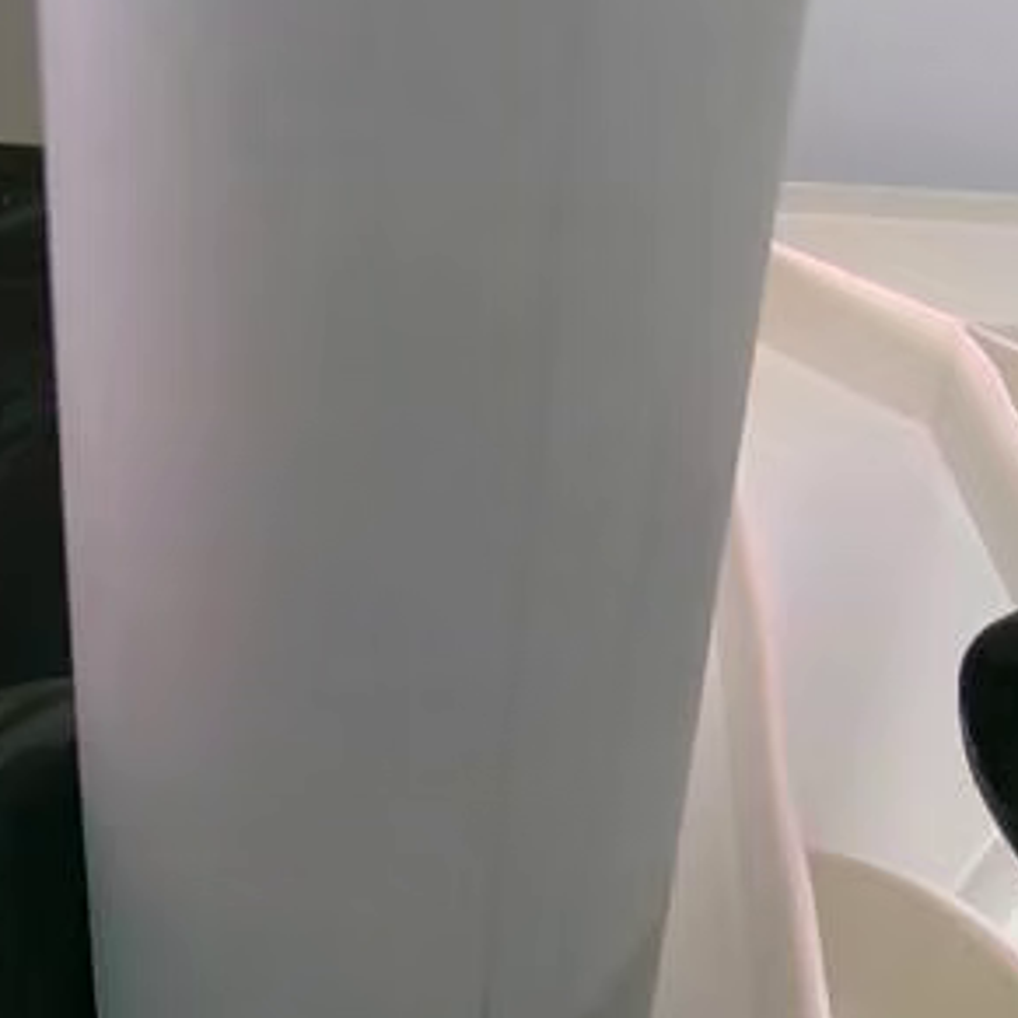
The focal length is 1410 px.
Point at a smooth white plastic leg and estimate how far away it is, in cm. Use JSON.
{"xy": [425, 15], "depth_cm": 5.6}
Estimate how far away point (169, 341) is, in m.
0.061
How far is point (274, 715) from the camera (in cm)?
6.7
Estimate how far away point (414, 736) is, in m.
0.068
